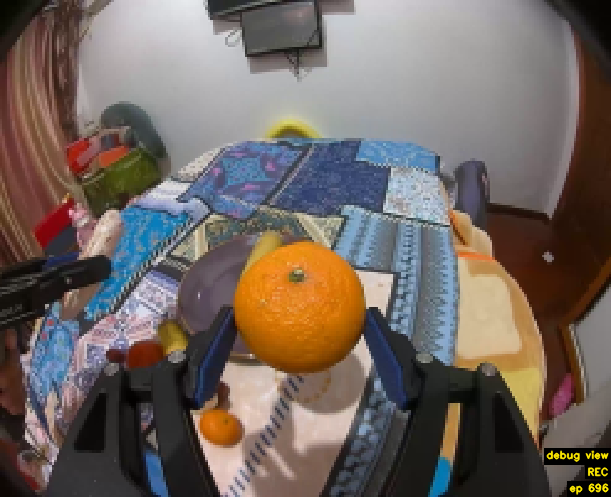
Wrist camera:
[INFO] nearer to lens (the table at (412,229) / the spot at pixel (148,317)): The spot at pixel (148,317)
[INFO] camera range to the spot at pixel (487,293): 23 cm
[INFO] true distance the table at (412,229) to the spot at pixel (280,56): 116 cm
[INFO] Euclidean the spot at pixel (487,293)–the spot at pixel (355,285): 25 cm
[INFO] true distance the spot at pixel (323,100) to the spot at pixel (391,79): 39 cm
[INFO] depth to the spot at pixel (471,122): 92 cm
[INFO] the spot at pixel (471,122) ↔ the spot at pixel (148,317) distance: 159 cm
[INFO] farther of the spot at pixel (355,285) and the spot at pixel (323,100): The spot at pixel (323,100)
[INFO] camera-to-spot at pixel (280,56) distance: 90 cm
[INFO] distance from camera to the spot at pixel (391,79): 90 cm
